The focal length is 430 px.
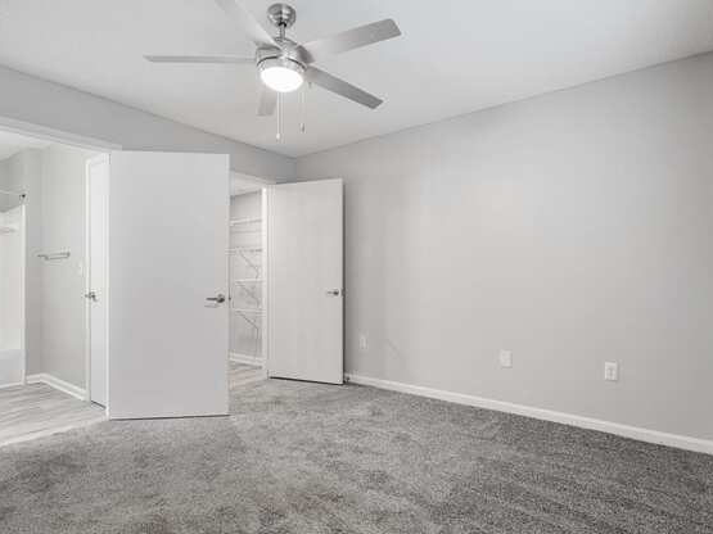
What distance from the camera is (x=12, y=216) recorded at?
4812mm

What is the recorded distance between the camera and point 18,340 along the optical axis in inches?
184

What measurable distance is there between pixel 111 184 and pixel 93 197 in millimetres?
670

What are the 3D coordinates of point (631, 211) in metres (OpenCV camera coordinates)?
(1.79, -0.36, 2.79)

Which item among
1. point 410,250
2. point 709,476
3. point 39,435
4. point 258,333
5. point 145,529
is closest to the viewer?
point 145,529

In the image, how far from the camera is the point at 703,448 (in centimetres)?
253

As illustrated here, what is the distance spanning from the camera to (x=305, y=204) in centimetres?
447

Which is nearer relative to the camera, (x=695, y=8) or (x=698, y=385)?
(x=695, y=8)

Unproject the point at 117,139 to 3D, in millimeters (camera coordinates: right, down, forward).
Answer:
(-1832, -981, 3380)

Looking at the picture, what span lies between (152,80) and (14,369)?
3427 millimetres

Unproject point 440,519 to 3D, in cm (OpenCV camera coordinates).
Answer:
(37, 111, 190)

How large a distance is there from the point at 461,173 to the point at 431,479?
237 cm

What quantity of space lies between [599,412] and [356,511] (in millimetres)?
1891

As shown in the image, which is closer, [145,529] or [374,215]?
[145,529]

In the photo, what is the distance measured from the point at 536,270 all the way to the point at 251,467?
234 centimetres

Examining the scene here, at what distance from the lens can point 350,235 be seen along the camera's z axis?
4.38 meters

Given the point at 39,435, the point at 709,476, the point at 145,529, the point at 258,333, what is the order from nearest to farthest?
1. the point at 145,529
2. the point at 709,476
3. the point at 39,435
4. the point at 258,333

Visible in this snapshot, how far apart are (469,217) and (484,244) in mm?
266

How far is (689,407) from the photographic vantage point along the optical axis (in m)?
2.58

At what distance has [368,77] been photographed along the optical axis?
2.95 m

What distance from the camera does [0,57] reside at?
2.69 m

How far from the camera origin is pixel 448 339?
368 centimetres

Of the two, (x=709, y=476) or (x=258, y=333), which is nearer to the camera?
(x=709, y=476)
